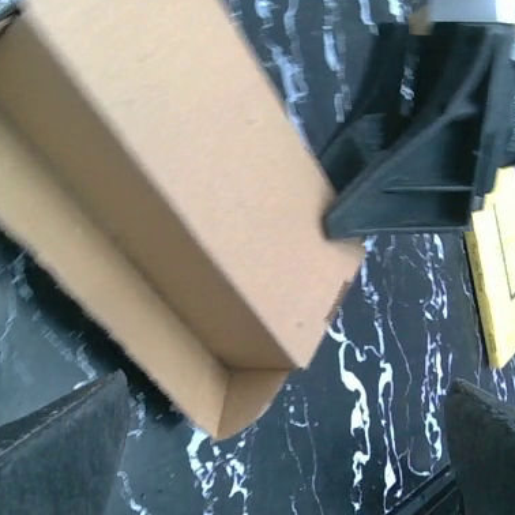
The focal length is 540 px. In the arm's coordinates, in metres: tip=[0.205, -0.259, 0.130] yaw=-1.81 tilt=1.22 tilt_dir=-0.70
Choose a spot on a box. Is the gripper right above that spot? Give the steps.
Box: at (116, 128)
Where the gripper would land: (71, 389)
Offset right in the picture ≈ -0.017 m, ignoring height (the point only appears right of the landing spot because of the viewpoint)
Offset up in the picture ≈ 0.093 m
Picture right, in the arm's axes = (cos(yaw), sin(yaw)) = (cos(-1.81), sin(-1.81)) = (-0.237, -0.972)
Picture up, in the arm's axes = (-sin(yaw), cos(yaw)) = (0.972, -0.237)
Move = offset right × picture right + offset up × picture up = -0.017 × (-0.237, -0.972) + 0.093 × (0.972, -0.237) = (0.094, -0.006) m
Goal = tip + move = (0.205, -0.259) + (0.094, -0.006) = (0.299, -0.265) m
Distance to move = √(0.094² + (-0.006)²) = 0.094 m
Lined up (within 0.02 m)? 0.094 ≥ 0.02, so no
